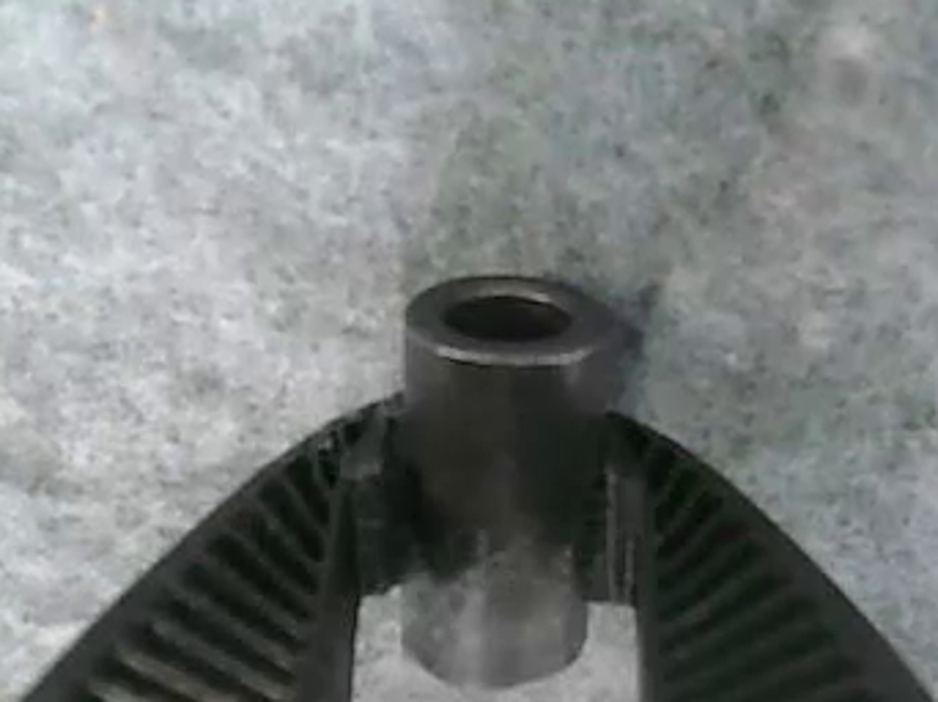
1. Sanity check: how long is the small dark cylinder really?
About 0.038 metres.
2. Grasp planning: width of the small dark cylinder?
About 0.016 metres.
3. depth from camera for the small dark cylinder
About 0.103 metres.
